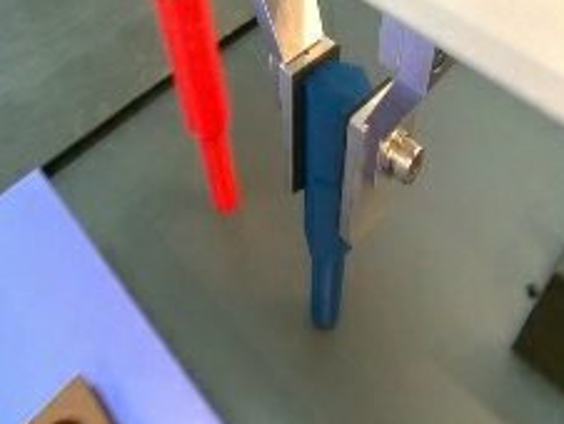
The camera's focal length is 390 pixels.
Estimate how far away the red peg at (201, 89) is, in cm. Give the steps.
Real size ≈ 2.3 cm
Endpoints: (178, 94), (225, 85)
Apparent size = √((225 - 178)² + (94 - 85)²) = 48 px
Depth = focal length × real size / apparent size = 390 × 2.3 / 48 = 18.7 cm
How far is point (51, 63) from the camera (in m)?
0.258
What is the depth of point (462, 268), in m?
0.212
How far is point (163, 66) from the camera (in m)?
0.296
